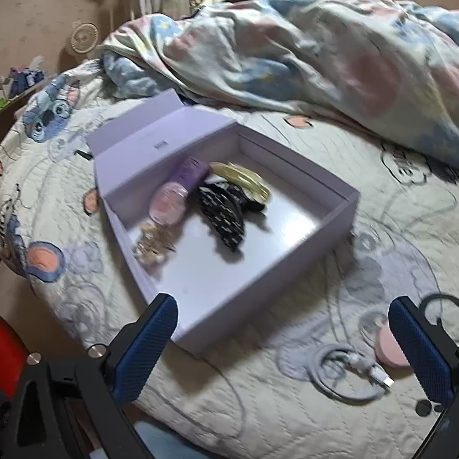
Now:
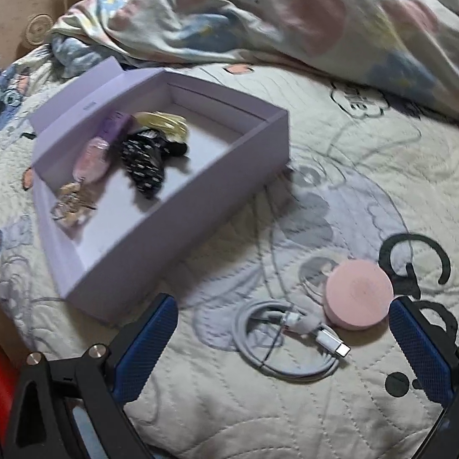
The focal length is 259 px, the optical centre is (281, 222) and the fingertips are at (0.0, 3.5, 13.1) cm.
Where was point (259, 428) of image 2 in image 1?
[324, 438]
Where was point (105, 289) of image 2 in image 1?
[207, 333]
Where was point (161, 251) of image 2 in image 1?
[255, 304]
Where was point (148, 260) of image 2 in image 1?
[245, 310]
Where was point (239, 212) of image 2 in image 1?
[313, 271]
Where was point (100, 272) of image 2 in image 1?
[209, 321]
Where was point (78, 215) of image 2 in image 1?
[157, 255]
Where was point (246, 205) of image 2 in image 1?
[318, 265]
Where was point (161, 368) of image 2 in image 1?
[248, 394]
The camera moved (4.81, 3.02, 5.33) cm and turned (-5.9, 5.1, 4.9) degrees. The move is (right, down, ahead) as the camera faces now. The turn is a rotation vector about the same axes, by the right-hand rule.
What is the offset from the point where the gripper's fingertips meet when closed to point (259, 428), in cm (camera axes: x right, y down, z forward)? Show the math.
Same point in image 1: (324, 438)
Lens distortion: too large to triangulate
Estimated depth ~ 12.0 cm
Right of the camera ~ -1.3 cm
Down from the camera ~ 12.6 cm
Offset = (right, down, depth) - fingertips = (-1.3, 12.6, 12.0) - (0.0, 3.5, 13.1) = (-1.3, 9.1, -1.1) cm
Between the fingers? no
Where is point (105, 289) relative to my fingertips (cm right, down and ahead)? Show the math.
Same point in image 1: (207, 333)
Lens distortion: too large to triangulate
Estimated depth ~ 14.0 cm
Right of the camera ~ -11.8 cm
Down from the camera ~ 4.5 cm
Offset = (right, down, depth) - fingertips = (-11.8, 4.5, 14.0) - (0.0, 3.5, 13.1) = (-11.8, 1.0, 0.9) cm
Between the fingers? no
